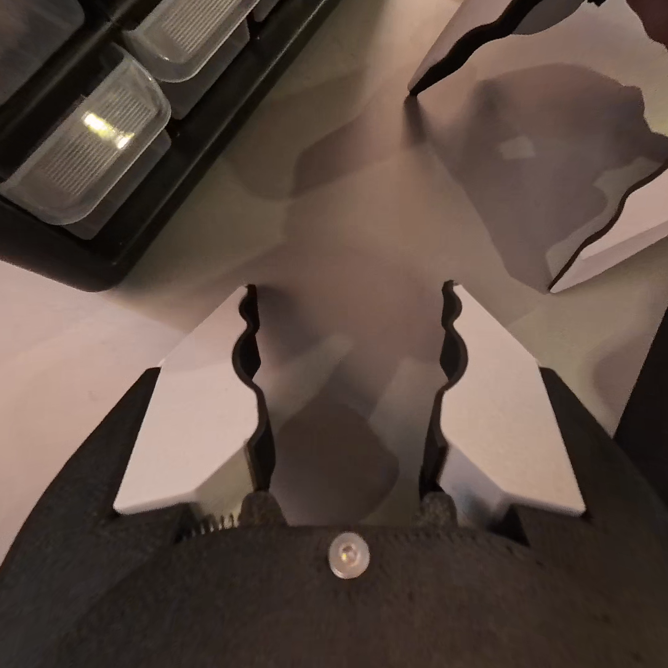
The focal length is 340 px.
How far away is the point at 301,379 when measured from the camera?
150 millimetres

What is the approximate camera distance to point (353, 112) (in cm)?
16.9

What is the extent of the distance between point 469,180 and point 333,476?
156 mm

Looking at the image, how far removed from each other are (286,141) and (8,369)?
15.6cm

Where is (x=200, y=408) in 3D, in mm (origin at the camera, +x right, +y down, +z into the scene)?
(-30, 16, 80)

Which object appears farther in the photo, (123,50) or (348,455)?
(348,455)

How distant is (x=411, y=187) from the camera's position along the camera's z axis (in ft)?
0.539

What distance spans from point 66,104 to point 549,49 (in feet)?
0.768

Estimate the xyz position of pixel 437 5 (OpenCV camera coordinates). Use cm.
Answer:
(5.9, -18.6, 17.9)

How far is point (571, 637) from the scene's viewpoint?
1.65 inches

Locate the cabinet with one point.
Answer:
[168, 183]

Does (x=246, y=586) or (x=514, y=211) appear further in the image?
(x=514, y=211)

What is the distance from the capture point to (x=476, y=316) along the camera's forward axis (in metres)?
0.105

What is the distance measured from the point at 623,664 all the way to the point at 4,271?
218 mm

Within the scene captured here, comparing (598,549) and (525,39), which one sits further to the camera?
(525,39)

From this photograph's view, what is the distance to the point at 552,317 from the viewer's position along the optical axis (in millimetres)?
157

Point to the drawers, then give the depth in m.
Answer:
(91, 142), 0.103 m

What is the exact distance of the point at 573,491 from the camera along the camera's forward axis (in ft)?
0.197

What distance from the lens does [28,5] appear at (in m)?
0.082
